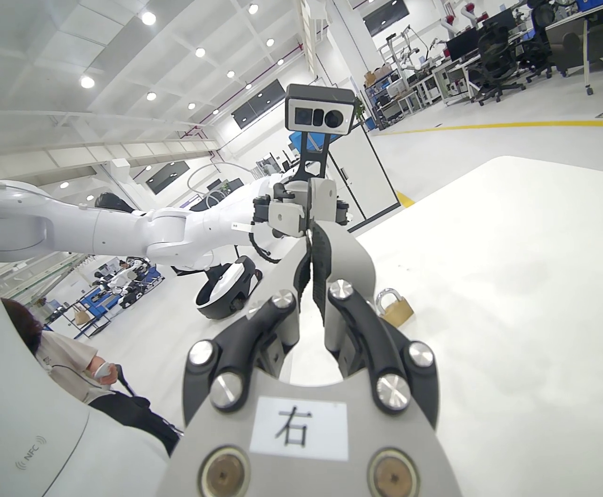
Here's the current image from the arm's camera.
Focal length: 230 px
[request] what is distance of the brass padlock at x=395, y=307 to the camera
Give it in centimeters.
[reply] 31.4 centimeters
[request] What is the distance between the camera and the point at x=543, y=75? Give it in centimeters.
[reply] 301.4 centimeters
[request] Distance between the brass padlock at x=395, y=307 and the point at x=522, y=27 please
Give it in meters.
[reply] 5.298 meters
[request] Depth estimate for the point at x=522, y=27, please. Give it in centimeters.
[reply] 300.4 centimeters
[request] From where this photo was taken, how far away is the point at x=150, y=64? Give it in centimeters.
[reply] 350.9 centimeters
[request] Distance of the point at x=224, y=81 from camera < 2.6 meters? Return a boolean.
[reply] false
